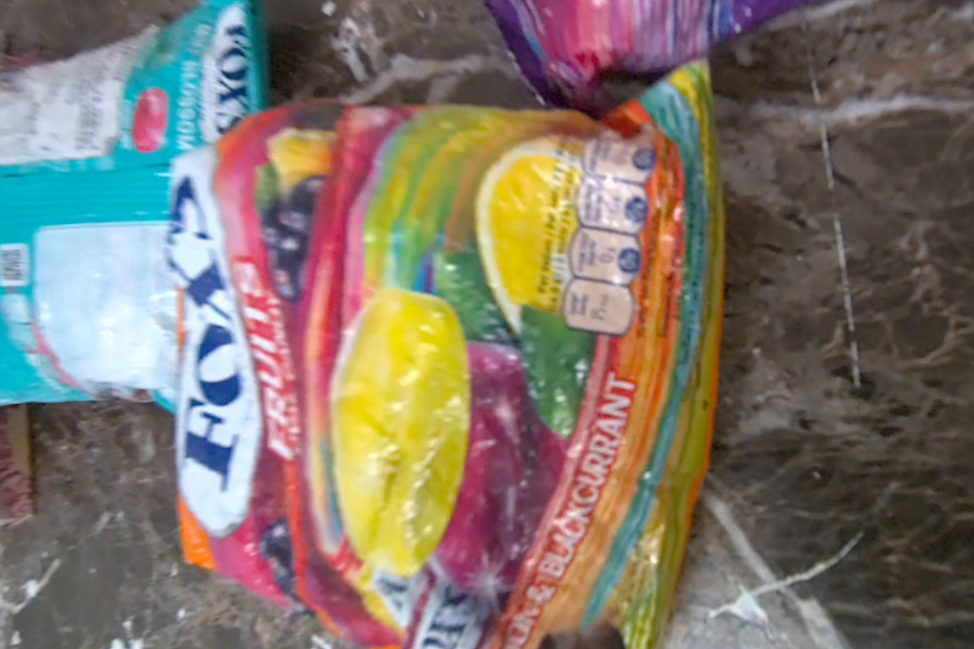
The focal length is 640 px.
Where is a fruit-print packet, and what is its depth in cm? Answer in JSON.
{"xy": [452, 277], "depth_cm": 11.3}
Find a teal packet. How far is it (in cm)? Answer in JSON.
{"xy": [56, 142], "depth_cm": 19.4}
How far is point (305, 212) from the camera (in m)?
0.125
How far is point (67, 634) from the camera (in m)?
0.246
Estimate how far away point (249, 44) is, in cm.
19.0
